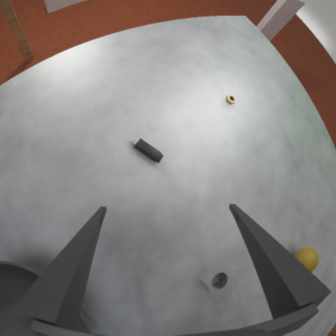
Q: The ball at pixel (308, 257) is how far from the camera?
A: About 206mm.
Q: What's the distance to the bowl at pixel (3, 297) from the camera position?
A: About 133mm.
Q: Tell me the distance from the viewpoint to the plug at pixel (147, 149).
A: About 206mm.
Q: Say whether point (283, 169) sits closer to the lens than point (146, 156) does.
A: Nope.
Q: Point (252, 88) is it farther from camera than point (4, 46)?
A: Nope.
Q: At what distance from the camera does the nut at pixel (229, 101) appear?
A: About 250mm.
